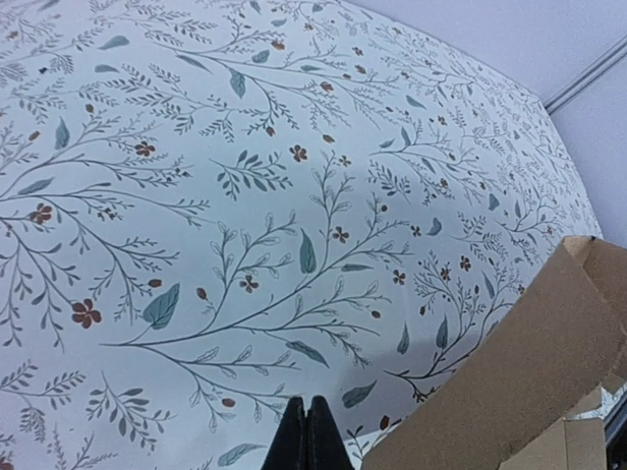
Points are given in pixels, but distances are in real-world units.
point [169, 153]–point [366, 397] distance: 232 millimetres
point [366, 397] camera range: 231 millimetres
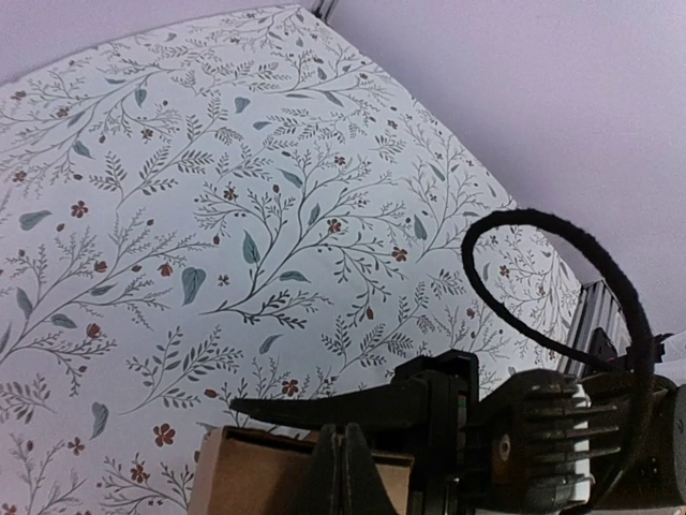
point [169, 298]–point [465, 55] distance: 550 millimetres
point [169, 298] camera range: 266 millimetres
